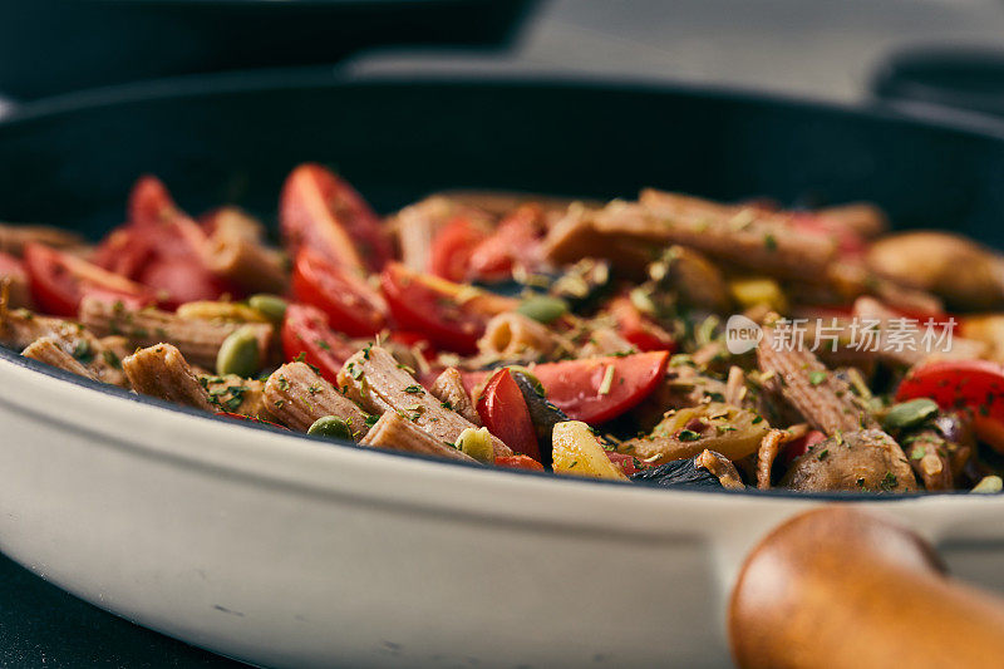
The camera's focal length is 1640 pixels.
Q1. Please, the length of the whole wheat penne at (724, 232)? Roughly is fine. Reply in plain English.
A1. 5 centimeters or so.

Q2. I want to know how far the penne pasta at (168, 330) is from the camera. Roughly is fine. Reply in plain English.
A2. Around 34 centimeters.

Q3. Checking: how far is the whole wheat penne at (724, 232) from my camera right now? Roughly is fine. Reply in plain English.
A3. It's 38 centimeters away.

